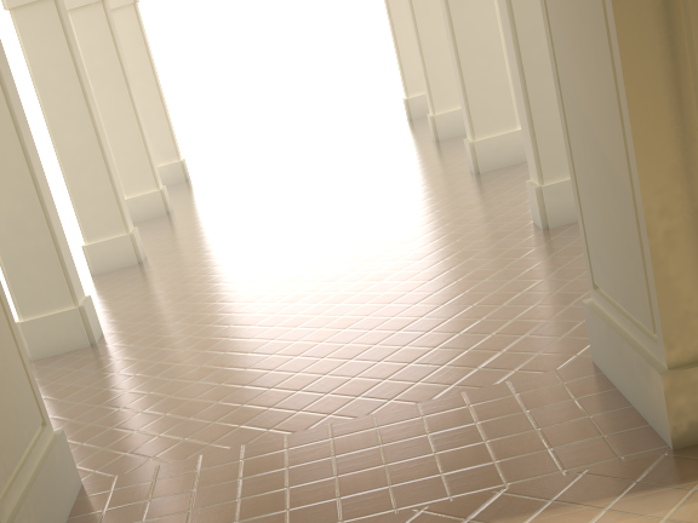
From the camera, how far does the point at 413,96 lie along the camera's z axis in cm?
2180

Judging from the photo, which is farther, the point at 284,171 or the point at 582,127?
the point at 284,171

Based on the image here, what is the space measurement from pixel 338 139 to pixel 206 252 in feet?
27.6

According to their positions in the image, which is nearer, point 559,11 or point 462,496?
point 462,496

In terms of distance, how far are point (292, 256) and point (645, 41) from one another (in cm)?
754

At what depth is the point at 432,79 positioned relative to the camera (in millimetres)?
17949

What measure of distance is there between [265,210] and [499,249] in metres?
6.22

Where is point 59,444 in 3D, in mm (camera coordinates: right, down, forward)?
(-1897, 1199, 6762)

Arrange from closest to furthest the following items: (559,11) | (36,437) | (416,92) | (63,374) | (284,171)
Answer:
1. (559,11)
2. (36,437)
3. (63,374)
4. (284,171)
5. (416,92)

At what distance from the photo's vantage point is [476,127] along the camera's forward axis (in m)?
14.3

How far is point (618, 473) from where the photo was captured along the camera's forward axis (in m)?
5.46

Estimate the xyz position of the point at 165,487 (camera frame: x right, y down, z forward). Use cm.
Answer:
(-117, 145, 663)

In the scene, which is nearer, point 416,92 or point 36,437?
point 36,437

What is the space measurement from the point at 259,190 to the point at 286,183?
1.51ft

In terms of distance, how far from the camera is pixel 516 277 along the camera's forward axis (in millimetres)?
9312

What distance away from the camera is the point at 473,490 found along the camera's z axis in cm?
563

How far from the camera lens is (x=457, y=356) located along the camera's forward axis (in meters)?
7.74

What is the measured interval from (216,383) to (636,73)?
4.45 metres

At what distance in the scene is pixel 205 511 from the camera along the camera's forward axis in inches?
242

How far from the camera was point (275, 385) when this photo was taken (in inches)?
318

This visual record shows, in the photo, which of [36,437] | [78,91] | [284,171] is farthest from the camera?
[284,171]

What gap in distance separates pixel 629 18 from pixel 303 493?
3.02 m

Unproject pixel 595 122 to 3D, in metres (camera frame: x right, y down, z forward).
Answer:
(1.29, -0.72, 5.87)
